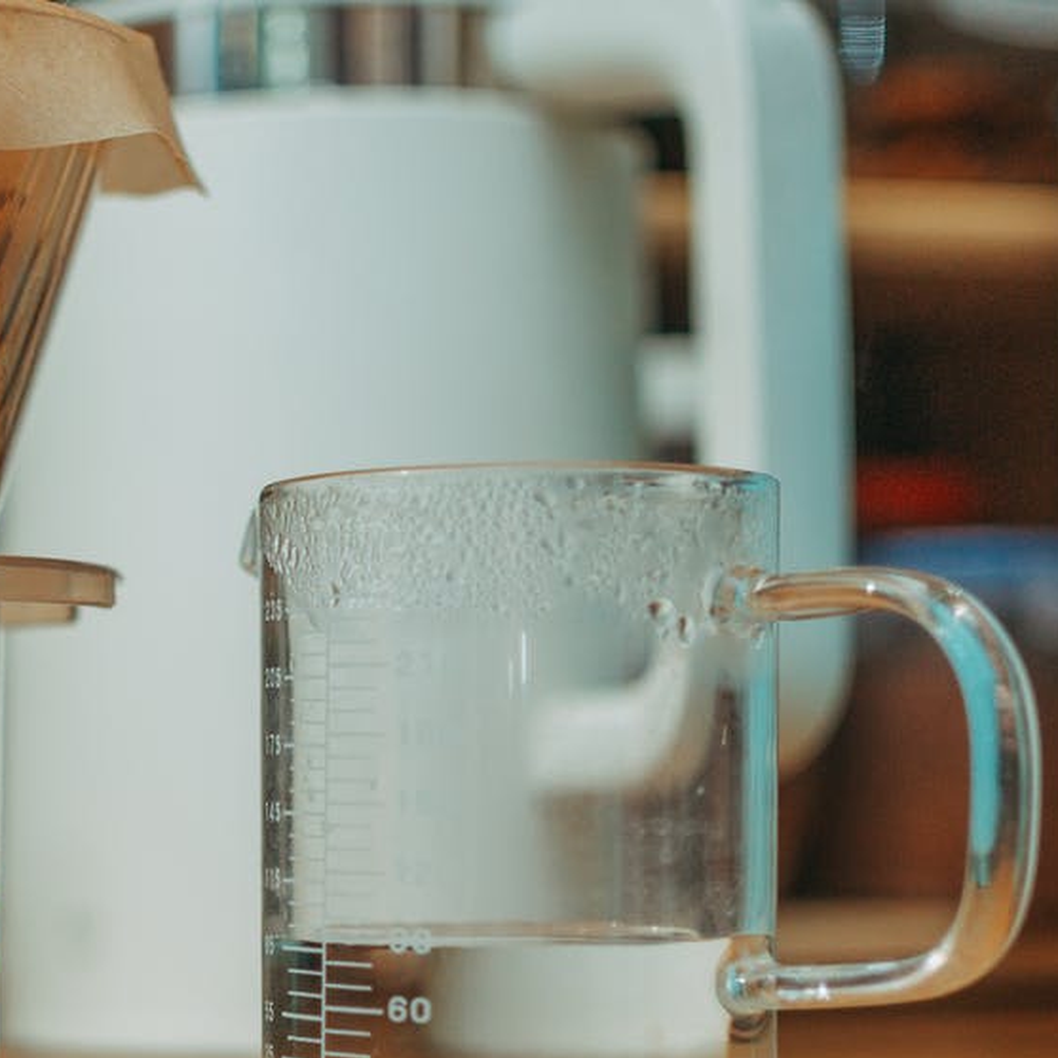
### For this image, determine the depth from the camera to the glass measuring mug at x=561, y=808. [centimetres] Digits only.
51.6

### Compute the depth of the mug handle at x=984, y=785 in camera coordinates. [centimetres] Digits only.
50.4

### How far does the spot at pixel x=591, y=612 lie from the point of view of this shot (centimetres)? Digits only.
52.1

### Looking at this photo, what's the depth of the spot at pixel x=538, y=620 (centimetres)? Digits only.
52.2

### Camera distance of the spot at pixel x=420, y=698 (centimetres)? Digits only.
52.5

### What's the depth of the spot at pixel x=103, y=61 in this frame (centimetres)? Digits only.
52.9

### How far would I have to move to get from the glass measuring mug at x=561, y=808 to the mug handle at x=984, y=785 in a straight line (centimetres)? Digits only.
5.3

